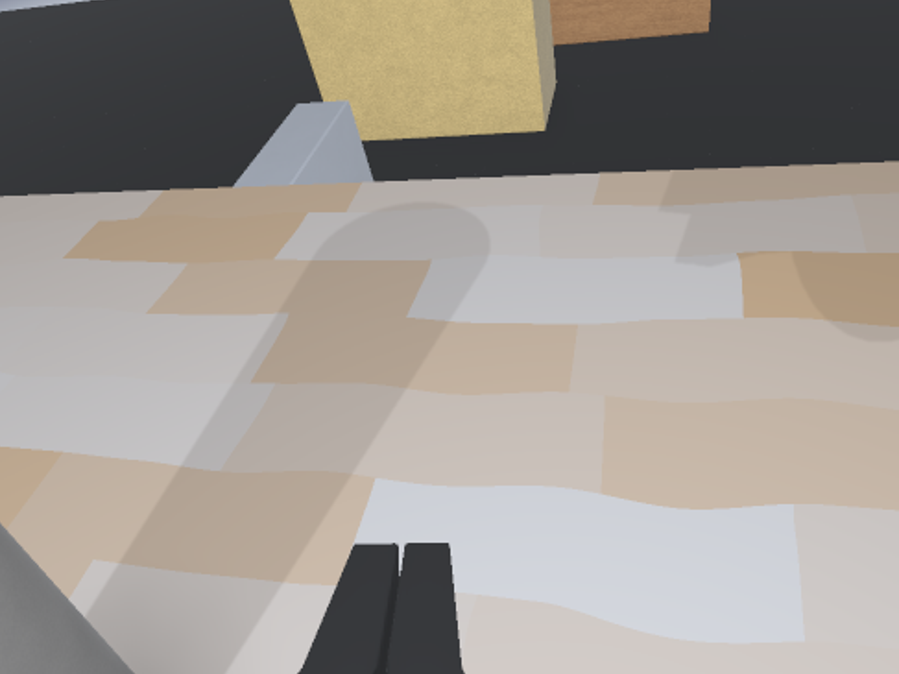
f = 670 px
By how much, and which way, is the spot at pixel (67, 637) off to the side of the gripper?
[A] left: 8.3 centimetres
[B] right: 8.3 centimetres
A
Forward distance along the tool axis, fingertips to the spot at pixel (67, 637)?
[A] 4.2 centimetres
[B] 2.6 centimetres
A
